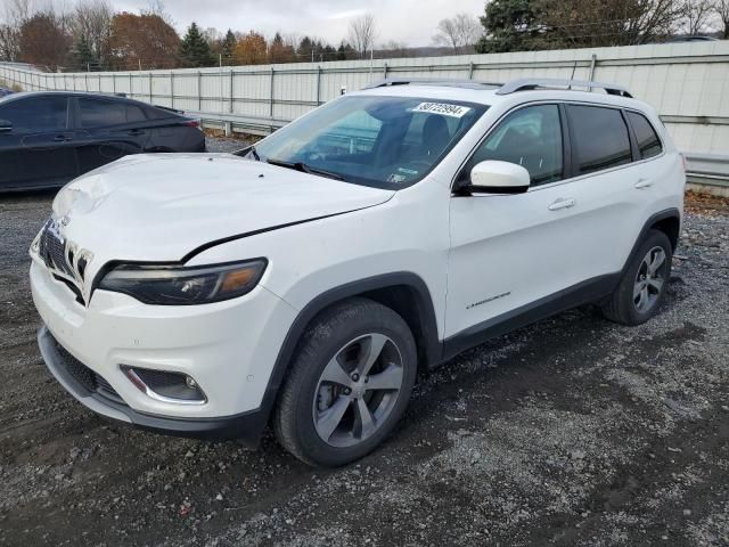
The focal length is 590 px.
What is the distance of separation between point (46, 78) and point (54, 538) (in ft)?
142

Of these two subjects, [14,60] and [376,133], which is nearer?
[376,133]

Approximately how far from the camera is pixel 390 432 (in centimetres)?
301

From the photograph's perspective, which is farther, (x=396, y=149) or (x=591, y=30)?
(x=591, y=30)

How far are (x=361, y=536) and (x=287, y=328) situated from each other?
2.94 feet

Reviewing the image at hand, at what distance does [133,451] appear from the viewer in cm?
284

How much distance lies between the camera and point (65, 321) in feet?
8.02

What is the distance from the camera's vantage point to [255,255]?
7.34 ft

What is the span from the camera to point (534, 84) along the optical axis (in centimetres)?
361

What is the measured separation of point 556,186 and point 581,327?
5.19 feet

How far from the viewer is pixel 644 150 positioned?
14.4 ft

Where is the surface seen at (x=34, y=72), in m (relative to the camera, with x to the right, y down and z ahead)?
(-23.07, -14.07, 41.03)

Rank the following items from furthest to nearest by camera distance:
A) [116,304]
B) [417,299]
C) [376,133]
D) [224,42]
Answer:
[224,42]
[376,133]
[417,299]
[116,304]

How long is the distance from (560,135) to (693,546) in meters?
2.35

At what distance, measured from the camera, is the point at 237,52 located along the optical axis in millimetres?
56812

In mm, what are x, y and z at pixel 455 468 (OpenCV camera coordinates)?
(435, 939, 2820)

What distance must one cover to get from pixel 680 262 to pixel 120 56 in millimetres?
71301

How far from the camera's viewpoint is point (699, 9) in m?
21.0

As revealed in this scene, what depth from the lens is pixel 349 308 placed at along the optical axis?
2.59 meters

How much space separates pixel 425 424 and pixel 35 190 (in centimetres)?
778

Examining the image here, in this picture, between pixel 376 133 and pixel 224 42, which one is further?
pixel 224 42

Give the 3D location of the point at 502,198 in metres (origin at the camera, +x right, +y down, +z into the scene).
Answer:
(0.74, -0.40, 3.15)

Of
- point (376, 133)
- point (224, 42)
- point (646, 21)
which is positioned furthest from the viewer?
point (224, 42)
